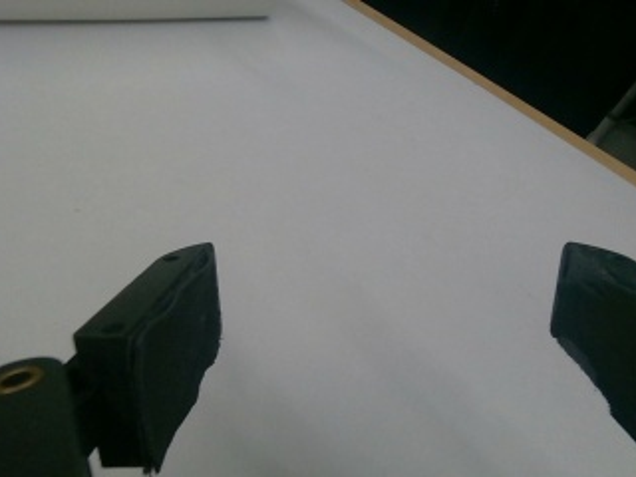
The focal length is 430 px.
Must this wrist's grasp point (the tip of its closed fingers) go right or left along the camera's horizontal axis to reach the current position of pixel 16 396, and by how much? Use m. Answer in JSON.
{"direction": "left", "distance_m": 0.056}

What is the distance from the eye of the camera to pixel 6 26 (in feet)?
0.93

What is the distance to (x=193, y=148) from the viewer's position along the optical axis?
9.68 inches

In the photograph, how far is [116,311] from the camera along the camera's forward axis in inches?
2.74

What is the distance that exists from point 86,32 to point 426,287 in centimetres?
28.3

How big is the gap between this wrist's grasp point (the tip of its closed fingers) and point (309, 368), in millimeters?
73

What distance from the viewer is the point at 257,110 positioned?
0.29 metres

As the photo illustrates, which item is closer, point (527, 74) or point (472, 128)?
point (472, 128)

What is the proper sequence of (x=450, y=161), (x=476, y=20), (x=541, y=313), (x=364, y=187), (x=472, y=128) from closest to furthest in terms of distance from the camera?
(x=541, y=313), (x=364, y=187), (x=450, y=161), (x=472, y=128), (x=476, y=20)

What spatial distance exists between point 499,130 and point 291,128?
20.1 cm

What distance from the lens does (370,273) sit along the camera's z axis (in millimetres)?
212

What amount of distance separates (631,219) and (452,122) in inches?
6.33

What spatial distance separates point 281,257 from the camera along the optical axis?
0.674 feet

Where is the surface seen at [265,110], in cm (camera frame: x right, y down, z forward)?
(-3.5, -8.6, 29.4)

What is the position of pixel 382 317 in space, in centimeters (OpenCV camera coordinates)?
(3.0, 3.6, 19.6)

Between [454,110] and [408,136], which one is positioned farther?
[454,110]

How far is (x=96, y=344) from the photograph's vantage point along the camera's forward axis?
0.206 feet

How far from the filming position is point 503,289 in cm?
22.9

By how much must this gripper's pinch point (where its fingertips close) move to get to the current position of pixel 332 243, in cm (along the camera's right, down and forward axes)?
(-0.9, -0.6, 10.9)

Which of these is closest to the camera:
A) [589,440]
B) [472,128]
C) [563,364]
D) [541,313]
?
[589,440]

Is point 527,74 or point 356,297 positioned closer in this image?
point 356,297

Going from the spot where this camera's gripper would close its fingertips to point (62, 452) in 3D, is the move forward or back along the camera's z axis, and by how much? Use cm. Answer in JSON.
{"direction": "back", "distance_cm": 6.2}

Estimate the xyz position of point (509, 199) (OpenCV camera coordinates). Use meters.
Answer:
(0.136, -0.027, 0.296)

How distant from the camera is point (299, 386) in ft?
0.53

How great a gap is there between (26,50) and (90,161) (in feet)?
0.37

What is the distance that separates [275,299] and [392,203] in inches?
4.13

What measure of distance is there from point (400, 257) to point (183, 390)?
0.16 meters
